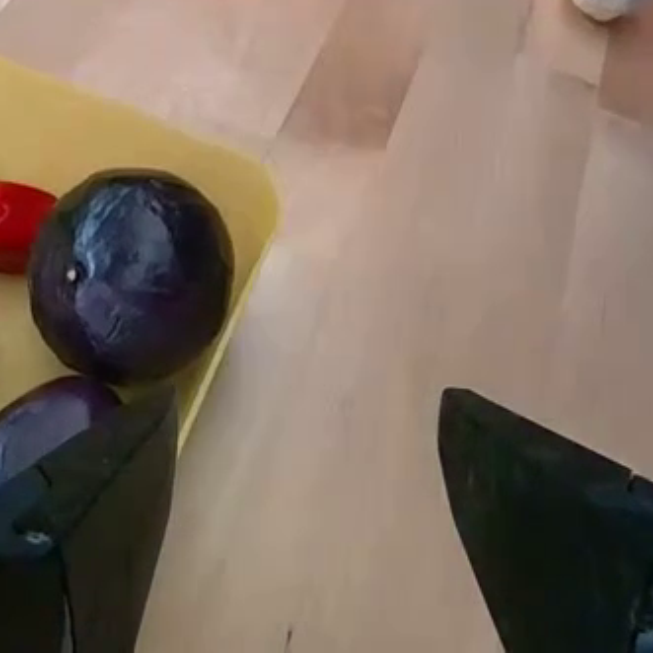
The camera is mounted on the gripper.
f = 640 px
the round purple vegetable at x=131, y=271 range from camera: 17.8 centimetres
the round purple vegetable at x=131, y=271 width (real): 6.0 centimetres
